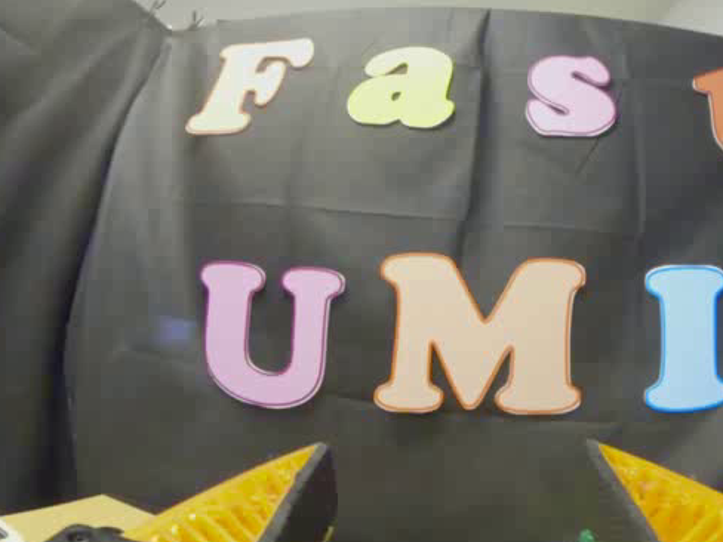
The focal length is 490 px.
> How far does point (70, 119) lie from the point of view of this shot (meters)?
0.962 meters
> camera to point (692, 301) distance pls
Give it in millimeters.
677 millimeters
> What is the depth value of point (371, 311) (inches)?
32.8 inches
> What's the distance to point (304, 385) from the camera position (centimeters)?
83.6 centimeters
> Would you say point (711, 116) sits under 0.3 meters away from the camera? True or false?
false
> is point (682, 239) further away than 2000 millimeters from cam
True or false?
false
